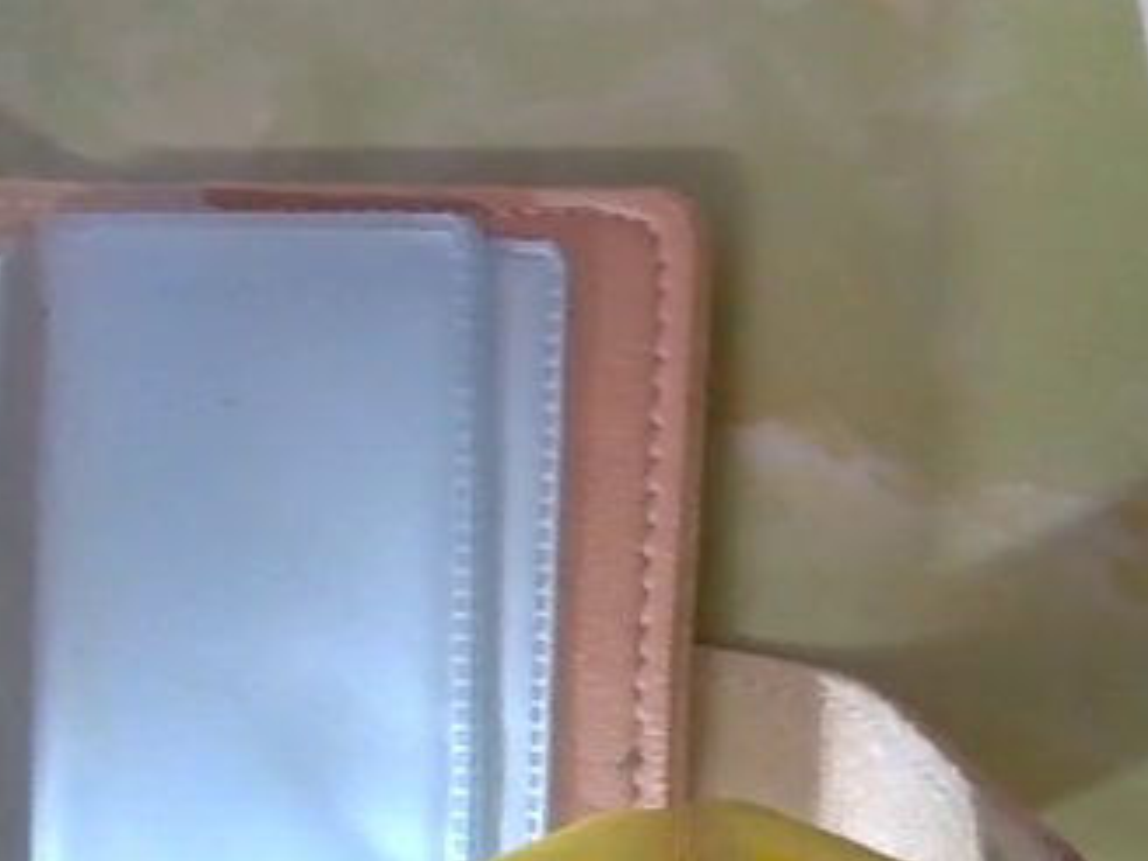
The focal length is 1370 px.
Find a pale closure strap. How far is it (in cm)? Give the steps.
Pixel: (869, 754)
Opposite edges: (690, 706), (1063, 838)
Apparent size = sqrt((1063 - 690)^2 + (838 - 706)^2) = 396 px
Actual size ≈ 3.4 cm
Depth = focal length * actual size / apparent size = 1370 * 3.4 / 396 = 11.8 cm
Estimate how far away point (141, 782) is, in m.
0.144
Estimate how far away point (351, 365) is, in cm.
13.3
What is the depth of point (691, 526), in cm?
12.6
